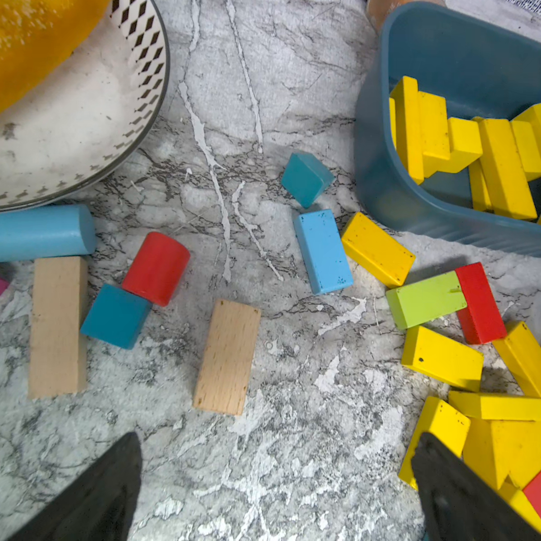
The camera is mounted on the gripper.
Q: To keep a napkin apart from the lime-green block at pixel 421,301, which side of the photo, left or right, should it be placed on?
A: left
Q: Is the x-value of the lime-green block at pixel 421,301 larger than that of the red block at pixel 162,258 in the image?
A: yes
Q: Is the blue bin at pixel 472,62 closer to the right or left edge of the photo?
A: right
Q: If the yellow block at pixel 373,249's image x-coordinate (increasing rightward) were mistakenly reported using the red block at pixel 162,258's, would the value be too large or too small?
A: too small
